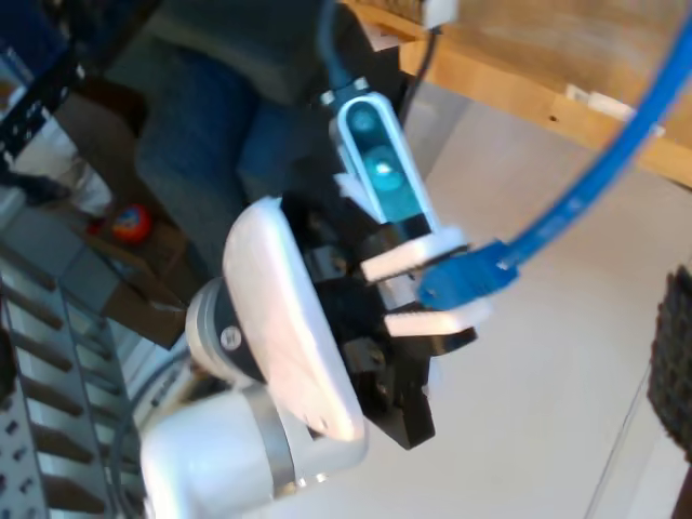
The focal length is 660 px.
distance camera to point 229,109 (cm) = 135.8
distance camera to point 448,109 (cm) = 213.3
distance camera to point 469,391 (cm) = 167.3
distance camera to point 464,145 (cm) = 208.4
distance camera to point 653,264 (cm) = 181.6
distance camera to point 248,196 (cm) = 153.8
